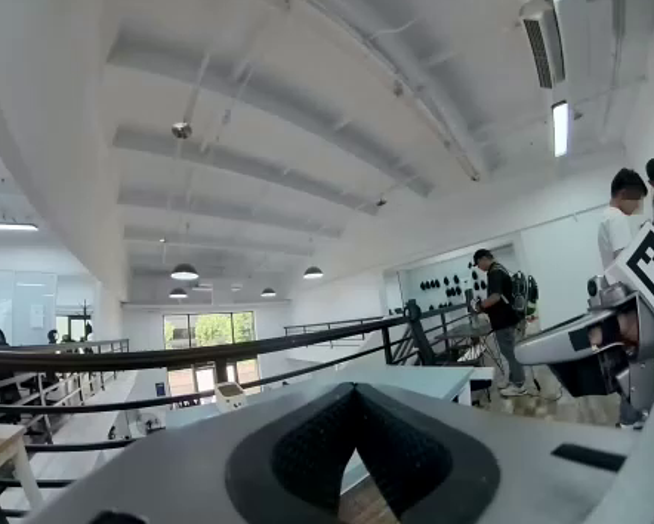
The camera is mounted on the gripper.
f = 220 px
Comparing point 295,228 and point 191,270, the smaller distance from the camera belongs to point 191,270.
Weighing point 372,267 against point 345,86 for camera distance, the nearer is point 345,86.
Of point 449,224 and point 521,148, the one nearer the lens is point 521,148.
